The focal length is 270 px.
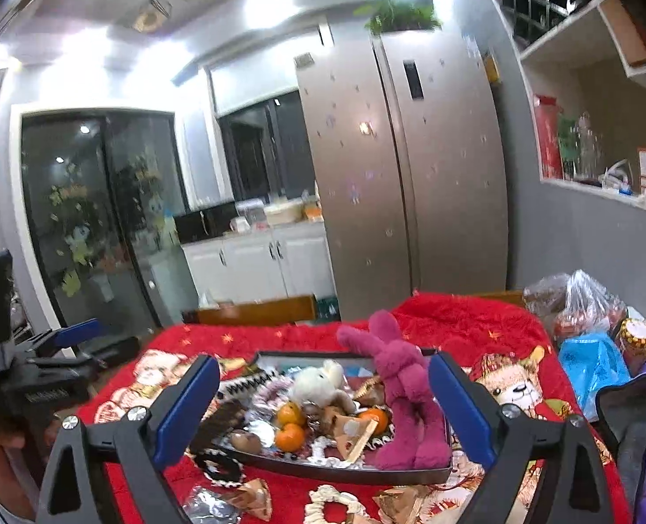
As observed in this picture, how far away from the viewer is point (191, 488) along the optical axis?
8.92 inches

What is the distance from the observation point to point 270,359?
18.24 inches

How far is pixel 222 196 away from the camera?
89.82 inches

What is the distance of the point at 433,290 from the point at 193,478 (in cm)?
126.6

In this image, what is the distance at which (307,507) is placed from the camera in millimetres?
200

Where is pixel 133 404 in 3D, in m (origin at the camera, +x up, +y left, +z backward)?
(-0.277, 0.380, -0.386)

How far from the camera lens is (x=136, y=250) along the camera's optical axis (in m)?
1.772

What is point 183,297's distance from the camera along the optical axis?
2253mm

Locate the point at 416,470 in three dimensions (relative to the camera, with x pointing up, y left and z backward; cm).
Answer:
(-20.9, -9.5, -20.2)

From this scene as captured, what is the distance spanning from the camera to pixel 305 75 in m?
1.075

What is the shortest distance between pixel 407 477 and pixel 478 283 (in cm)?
120.4

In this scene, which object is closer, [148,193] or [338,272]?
[338,272]

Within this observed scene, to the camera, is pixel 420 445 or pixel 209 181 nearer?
pixel 420 445

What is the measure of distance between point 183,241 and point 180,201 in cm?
49.0

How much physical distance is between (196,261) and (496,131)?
2250 mm

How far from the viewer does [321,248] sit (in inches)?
70.87

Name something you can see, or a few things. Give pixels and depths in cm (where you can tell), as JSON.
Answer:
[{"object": "white plush bear", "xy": [319, 385], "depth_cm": 29.6}, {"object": "gold packet", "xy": [253, 497], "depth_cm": 19.8}, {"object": "black tray", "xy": [332, 471], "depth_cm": 22.4}, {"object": "blue bag", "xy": [592, 371]}, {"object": "pink plush rabbit", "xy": [403, 393], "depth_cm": 27.9}, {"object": "white scrunchie", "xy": [332, 512]}]

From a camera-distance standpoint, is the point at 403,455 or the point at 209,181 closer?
the point at 403,455
